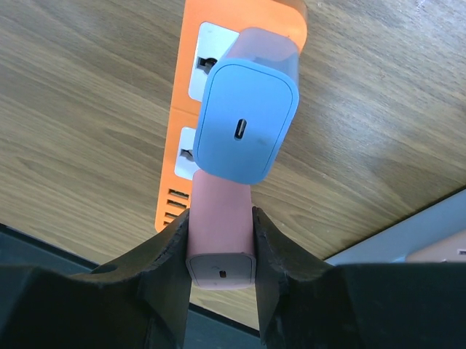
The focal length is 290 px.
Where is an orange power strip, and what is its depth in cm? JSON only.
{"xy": [282, 17], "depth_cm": 10.5}
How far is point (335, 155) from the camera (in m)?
0.173
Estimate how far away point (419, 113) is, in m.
0.148
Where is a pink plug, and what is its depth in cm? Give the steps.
Position in the image: (220, 259)
Opposite edges: (188, 229), (253, 229)
Apparent span = 253 - 188 = 65 px
Physical span: about 2.6 cm
Depth = focal length * physical span / apparent span = 290 * 2.6 / 65 = 11.6 cm
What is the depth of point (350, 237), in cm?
21.4
